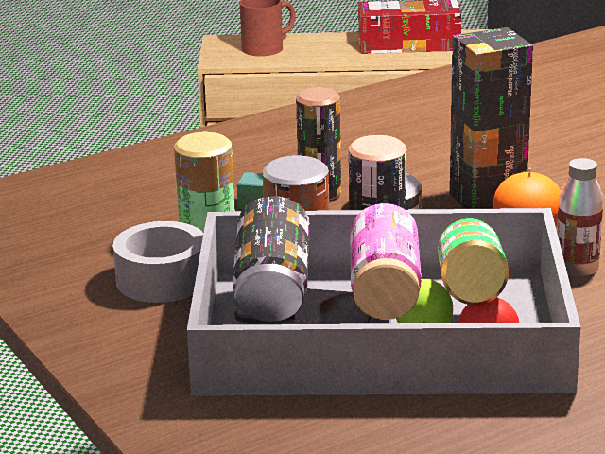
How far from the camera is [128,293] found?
178.7 centimetres

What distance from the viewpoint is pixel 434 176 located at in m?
2.050

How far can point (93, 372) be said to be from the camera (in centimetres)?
165.0

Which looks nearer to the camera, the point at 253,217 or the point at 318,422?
the point at 318,422

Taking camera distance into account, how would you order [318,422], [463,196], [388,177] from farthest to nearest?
1. [463,196]
2. [388,177]
3. [318,422]

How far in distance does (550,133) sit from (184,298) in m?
0.629

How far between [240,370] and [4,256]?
0.421 metres

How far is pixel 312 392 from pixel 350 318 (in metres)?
0.116

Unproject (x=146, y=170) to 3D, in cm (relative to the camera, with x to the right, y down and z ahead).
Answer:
(-20.1, -7.2, 208.7)

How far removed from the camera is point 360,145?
1.842m

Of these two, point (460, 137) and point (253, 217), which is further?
point (460, 137)

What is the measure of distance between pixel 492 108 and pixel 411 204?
150 millimetres

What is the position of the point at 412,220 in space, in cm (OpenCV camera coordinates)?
(11.5, -0.6, 169.6)

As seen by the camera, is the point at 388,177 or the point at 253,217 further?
the point at 388,177

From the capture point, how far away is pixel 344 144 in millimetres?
2147

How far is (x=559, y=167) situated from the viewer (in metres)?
2.064

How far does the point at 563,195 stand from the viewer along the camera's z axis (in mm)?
1780

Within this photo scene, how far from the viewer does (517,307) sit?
1.741 metres

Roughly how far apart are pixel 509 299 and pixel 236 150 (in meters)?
0.521

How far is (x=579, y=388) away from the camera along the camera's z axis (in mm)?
1602

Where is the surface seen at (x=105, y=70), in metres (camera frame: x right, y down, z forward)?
(-0.511, -0.405, 4.203)

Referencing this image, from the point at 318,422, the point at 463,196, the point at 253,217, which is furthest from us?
the point at 463,196

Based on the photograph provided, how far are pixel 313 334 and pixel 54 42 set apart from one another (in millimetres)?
2976
